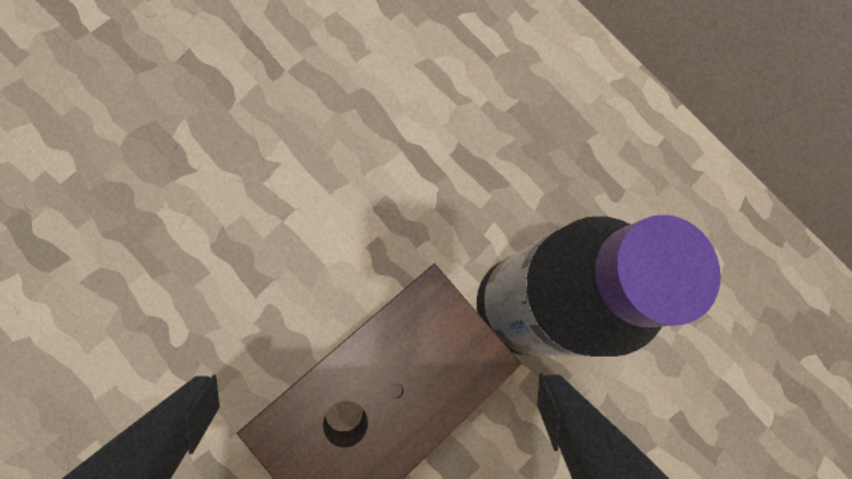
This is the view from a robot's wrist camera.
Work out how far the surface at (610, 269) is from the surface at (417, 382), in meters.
0.09

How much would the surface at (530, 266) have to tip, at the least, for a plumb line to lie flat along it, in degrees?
0

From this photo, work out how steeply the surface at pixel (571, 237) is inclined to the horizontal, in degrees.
66

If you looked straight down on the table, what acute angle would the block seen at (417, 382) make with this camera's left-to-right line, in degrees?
41

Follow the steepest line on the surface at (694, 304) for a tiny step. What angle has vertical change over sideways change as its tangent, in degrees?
0

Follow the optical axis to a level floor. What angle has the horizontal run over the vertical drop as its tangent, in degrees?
15

